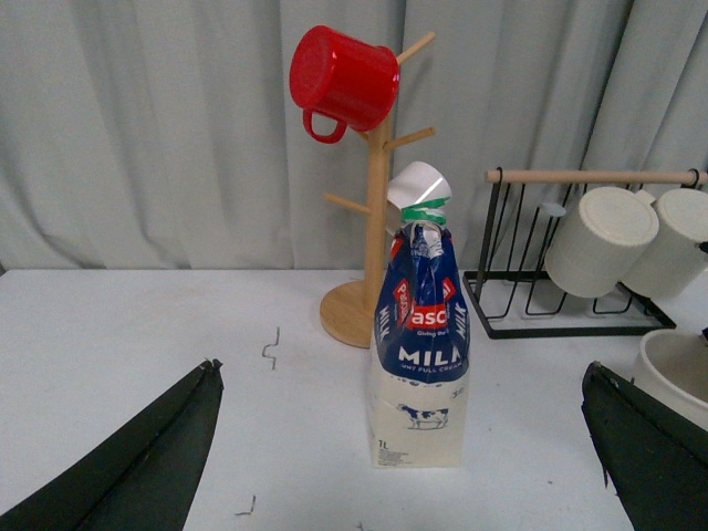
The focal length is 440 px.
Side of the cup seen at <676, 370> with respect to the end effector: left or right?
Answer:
right
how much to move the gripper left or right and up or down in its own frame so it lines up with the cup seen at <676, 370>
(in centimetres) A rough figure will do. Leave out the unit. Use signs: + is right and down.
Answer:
29, 21
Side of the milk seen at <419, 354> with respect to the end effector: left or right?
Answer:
right
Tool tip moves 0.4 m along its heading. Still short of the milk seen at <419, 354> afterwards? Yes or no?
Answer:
No.
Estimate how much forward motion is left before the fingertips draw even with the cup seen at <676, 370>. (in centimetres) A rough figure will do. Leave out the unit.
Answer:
22
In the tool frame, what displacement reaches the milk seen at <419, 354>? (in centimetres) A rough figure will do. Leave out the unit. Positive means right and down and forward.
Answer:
3, 12, 15
